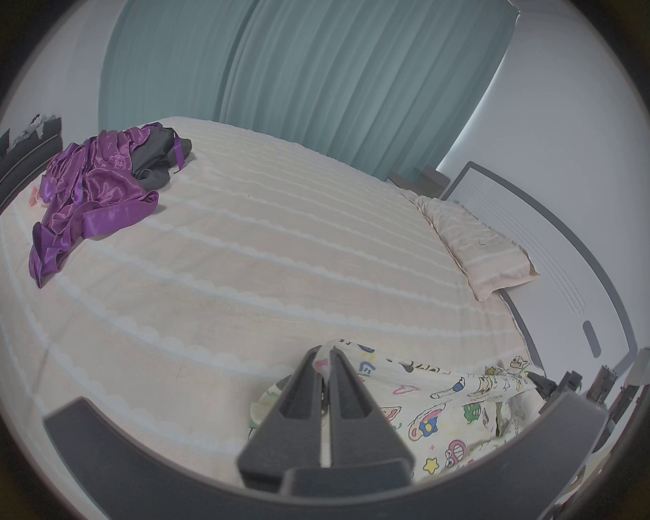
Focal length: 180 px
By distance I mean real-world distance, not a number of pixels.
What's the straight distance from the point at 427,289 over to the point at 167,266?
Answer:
My estimate is 0.475 metres.
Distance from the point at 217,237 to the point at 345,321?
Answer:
roughly 0.223 metres
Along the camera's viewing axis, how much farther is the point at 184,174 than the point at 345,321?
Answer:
Around 0.087 metres, I think.
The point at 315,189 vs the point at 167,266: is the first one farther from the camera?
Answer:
yes
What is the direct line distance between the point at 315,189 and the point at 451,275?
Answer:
The distance is about 0.499 metres.
